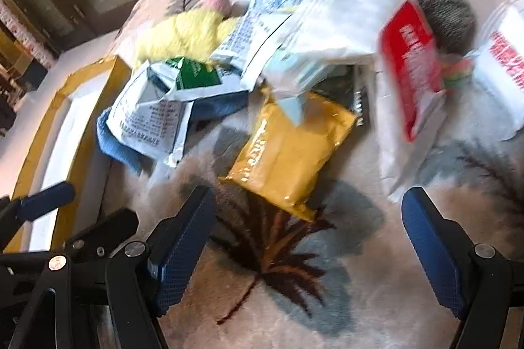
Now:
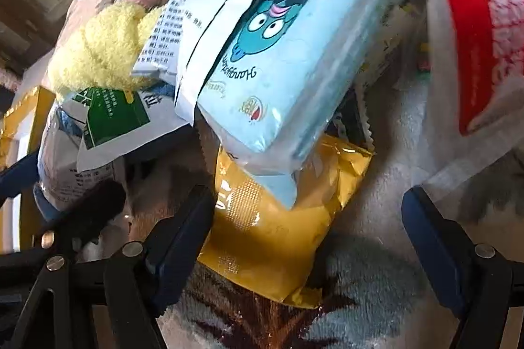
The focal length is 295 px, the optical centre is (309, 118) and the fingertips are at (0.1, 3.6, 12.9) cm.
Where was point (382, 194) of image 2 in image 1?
[364, 156]
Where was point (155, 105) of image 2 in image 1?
[226, 76]
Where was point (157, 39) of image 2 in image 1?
[234, 37]
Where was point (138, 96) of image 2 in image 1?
[215, 69]
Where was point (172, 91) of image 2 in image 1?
[240, 72]
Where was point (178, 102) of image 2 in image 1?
[243, 78]
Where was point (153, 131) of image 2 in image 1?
[223, 89]
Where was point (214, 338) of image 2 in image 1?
[223, 251]
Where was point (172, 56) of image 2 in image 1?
[244, 49]
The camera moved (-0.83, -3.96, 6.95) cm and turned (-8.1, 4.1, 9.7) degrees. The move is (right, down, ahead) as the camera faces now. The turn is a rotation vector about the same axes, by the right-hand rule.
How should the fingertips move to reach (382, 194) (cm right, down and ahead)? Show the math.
Same point in image 1: (364, 156)
Lens distortion: small
Corrected for the turn = (364, 156) rotated by (8.1, -4.1, -9.7) degrees = (344, 106)
Shift in y = 106 - 194 = -88 px
Pixels from centre = 106 - 118 = -12 px
Depth = (focal length * move down - pixels from centre * move ahead) / shift = (295 * (-3.96) - (-12) * 6.95) / (-88) = (-1168.2 - (-83.4)) / (-88) = -1084.8 / (-88) = 12.3 cm
Right of the camera: about 3.2 cm
Down from the camera: about 3.3 cm
From the fingertips = (right, down, depth) - fingertips = (3.2, 3.3, 12.3) - (0.1, 3.6, 12.9) = (3.1, -0.3, -0.6) cm
Would closing now pinch that exact spot? maybe
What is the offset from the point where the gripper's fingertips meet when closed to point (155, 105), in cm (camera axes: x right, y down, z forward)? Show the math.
Same point in image 1: (226, 76)
Lens distortion: significant, but it mostly cancels in the depth
Corrected for the turn = (226, 76) rotated by (8.1, -4.1, -9.7) degrees = (190, 48)
Shift in y = 48 - 105 = -57 px
Pixels from centre = 48 - 118 = -70 px
Depth = (focal length * move down - pixels from centre * move ahead) / shift = (295 * (-3.96) - (-70) * 6.95) / (-57) = (-1168.2 - (-486.5)) / (-57) = -681.7 / (-57) = 12.0 cm
Right of the camera: about -7.0 cm
Down from the camera: about -0.6 cm
From the fingertips = (right, down, depth) - fingertips = (-7.0, -0.6, 12.0) - (0.1, 3.6, 12.9) = (-7.1, -4.2, -0.9) cm
Would closing now pinch that exact spot? no
